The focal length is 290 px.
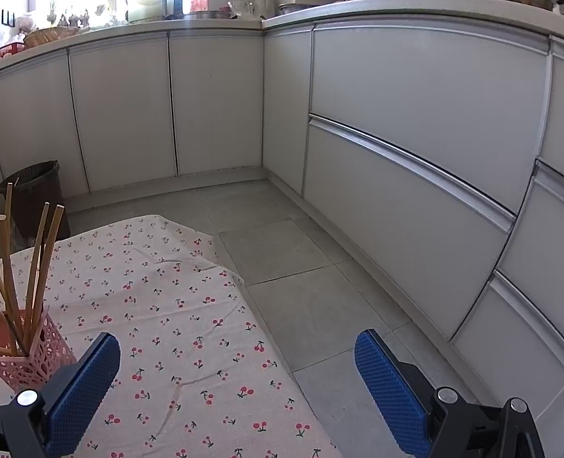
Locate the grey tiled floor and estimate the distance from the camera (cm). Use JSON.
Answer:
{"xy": [291, 249], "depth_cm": 97.0}

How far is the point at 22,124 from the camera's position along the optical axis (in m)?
0.769

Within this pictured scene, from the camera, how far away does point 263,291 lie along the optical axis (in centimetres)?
79.4

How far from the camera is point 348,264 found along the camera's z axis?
927 millimetres

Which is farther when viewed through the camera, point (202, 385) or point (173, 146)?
point (173, 146)

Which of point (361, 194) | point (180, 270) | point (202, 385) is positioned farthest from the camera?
point (361, 194)

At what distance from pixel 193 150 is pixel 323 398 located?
1.076 m

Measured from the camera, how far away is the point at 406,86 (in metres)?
0.558

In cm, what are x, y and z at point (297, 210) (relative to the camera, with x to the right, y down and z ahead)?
(6.6, -7.7, 120.8)

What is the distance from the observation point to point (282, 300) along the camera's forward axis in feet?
2.521

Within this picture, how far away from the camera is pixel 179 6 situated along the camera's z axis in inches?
47.70

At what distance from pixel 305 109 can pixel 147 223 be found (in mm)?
676

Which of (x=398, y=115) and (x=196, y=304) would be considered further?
(x=398, y=115)

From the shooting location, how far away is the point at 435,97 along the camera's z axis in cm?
50.0

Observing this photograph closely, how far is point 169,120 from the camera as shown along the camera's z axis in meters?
1.089

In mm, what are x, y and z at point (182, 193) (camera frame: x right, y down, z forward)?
(-446, -166, 1276)

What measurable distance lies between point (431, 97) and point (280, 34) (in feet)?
2.350

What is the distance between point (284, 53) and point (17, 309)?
111.6cm
